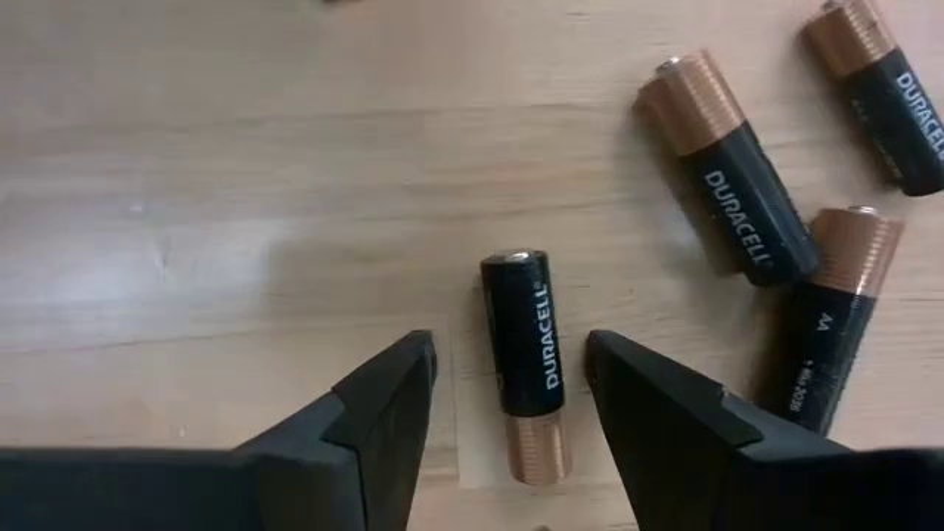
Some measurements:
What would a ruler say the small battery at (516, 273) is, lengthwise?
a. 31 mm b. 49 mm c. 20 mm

b

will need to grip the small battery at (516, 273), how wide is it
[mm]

12 mm

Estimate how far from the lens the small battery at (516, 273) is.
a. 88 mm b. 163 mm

a

